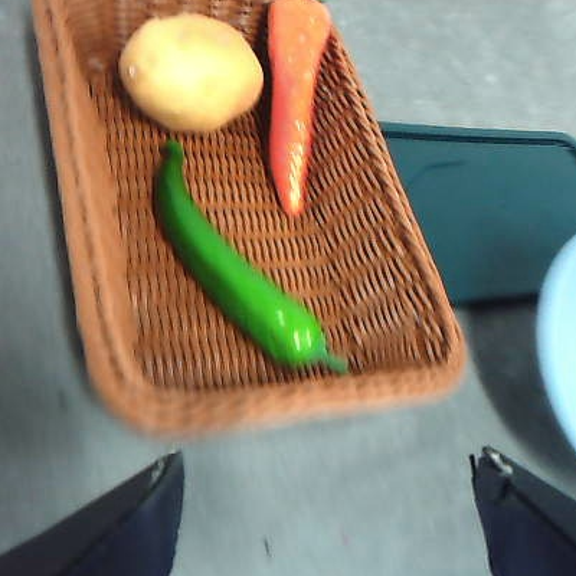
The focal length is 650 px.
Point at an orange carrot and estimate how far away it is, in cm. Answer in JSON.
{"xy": [297, 94], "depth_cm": 40.9}
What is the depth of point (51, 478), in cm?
30.0
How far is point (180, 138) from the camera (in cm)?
41.1
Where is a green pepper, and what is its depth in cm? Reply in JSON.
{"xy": [236, 267], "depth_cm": 35.3}
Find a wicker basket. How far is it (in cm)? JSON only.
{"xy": [78, 208], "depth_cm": 31.2}
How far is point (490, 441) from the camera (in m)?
0.411
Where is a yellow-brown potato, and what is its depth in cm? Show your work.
Location: (192, 72)
Opposite edges: (135, 104), (243, 39)
Apparent size = √((243 − 135)² + (104 − 39)²) = 126 px
Actual size ≈ 7.8 cm
Depth = focal length × actual size ÷ apparent size = 650 × 7.8 ÷ 126 = 40.2 cm
